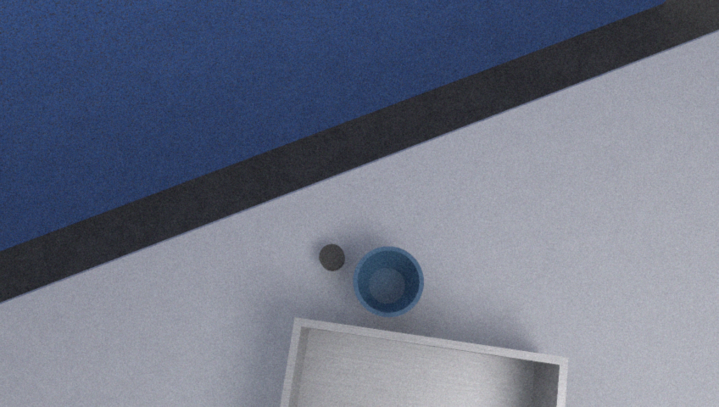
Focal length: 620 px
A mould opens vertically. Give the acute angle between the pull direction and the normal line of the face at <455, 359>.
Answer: 0°
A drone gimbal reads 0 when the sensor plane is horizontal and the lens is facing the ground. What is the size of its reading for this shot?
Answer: 13°
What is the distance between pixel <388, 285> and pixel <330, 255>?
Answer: 2 in
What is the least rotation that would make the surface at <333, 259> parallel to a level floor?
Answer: 0°
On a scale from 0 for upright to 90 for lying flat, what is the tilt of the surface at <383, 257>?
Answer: 14°
